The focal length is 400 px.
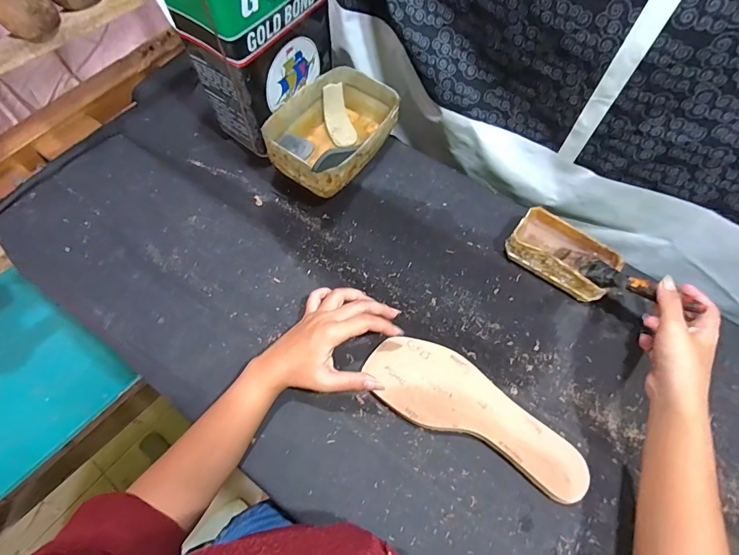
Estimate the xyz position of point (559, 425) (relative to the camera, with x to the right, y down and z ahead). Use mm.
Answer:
(204, 159, 429)

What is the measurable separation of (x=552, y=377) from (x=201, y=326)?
0.42m

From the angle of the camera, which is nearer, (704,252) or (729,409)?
(729,409)

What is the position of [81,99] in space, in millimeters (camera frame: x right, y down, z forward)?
(-442, -273, 606)

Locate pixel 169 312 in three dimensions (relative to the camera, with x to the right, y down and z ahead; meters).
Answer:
(-0.237, 0.041, 0.471)

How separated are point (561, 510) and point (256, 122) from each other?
559 mm

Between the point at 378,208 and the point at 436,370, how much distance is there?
24.2 cm

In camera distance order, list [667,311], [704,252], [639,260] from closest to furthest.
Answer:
[667,311], [704,252], [639,260]

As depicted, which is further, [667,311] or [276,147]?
[276,147]

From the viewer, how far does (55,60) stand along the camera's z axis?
84.7cm

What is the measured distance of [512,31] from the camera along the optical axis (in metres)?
0.56

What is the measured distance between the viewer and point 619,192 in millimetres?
669

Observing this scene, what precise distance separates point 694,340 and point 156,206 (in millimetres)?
624

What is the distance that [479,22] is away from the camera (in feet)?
1.93

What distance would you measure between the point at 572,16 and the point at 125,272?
0.64m

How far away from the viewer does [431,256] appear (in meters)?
0.54

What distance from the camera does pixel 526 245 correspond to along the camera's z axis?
18.83 inches

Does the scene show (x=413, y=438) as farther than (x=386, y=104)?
No

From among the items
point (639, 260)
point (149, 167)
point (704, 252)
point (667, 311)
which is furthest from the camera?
point (639, 260)

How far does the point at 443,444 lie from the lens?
411 mm

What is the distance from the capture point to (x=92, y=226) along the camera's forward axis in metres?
0.52

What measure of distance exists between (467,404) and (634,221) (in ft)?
1.75

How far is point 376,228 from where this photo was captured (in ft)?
1.84
